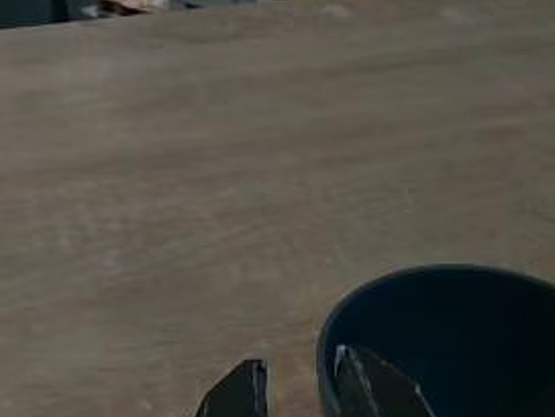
The 3D distance between point 317,207 and point 268,252 comes to 0.048 m.
From the viewpoint of this photo, point 268,252 is 0.387 m away.
Point 1,148 and point 25,39 sit about 0.169 m from each other.
Comparing point 411,31 with point 472,131, the object at greater depth is point 411,31.
The estimated depth of point 25,39 from the camera is 0.613 m.
The photo places point 1,148 at a depth of 0.471 m.
